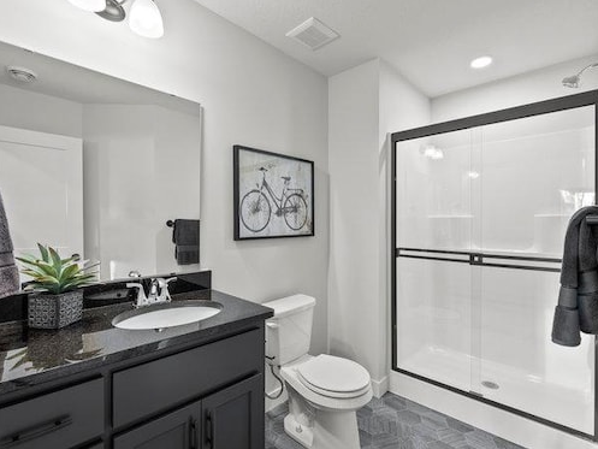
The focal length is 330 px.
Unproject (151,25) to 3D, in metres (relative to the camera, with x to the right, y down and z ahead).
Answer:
(-0.69, -0.93, 1.55)

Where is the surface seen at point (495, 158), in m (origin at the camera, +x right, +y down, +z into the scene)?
(1.30, -0.44, 2.15)

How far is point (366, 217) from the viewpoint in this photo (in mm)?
2497

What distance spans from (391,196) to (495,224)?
0.73 m

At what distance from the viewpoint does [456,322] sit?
2.36m

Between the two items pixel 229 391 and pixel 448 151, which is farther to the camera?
pixel 448 151

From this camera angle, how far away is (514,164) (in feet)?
6.78

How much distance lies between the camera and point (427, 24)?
205 centimetres

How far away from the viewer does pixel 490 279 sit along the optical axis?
7.19 feet

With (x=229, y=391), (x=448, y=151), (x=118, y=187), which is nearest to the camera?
(x=229, y=391)

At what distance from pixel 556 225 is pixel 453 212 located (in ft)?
2.01

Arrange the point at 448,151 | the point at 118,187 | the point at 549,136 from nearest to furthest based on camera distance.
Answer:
the point at 118,187
the point at 549,136
the point at 448,151

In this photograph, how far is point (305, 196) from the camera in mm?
2505

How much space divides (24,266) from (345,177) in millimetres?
2045

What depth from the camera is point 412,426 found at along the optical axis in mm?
2080

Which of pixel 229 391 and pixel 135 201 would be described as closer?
pixel 229 391

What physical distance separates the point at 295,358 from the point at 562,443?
154 cm

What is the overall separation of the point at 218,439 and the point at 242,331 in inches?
16.2

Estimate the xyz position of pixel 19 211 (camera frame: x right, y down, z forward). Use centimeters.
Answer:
(-111, -5, 132)

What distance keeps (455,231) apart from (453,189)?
310 millimetres

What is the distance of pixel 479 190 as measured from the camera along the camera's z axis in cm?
224

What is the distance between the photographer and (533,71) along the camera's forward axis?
262 cm

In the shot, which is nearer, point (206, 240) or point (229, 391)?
point (229, 391)
